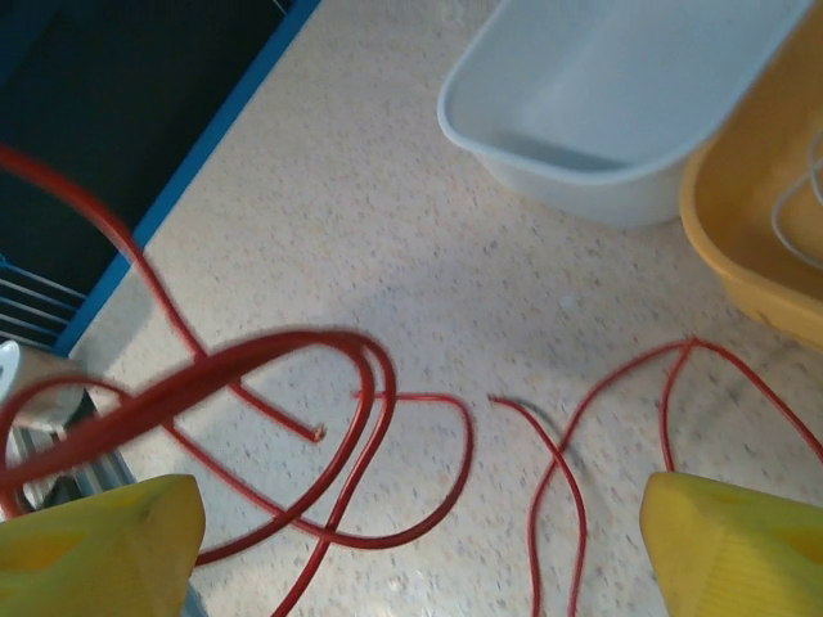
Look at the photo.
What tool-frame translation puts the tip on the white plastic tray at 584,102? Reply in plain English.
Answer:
Roughly 10.8 cm to the right, 5.2 cm up and 28.2 cm forward.
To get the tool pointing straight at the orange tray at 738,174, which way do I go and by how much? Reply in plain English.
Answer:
Slide 14.5 cm to the right and 2.9 cm up.
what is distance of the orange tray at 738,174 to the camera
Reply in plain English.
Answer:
It's about 22.5 cm away.
